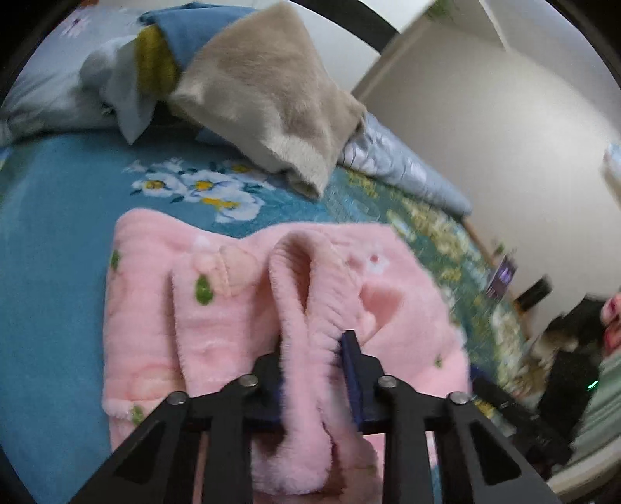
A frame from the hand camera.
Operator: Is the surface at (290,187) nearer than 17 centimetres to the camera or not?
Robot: Nope.
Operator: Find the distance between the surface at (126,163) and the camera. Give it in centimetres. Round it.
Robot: The camera is 21 centimetres from the surface at (126,163).
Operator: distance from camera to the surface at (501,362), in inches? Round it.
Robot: Maybe 16 inches.
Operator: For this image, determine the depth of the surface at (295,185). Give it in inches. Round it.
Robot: Close to 14 inches.
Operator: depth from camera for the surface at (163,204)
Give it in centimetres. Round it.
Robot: Somewhere near 22 centimetres.
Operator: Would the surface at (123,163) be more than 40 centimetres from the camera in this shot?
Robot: Nope.
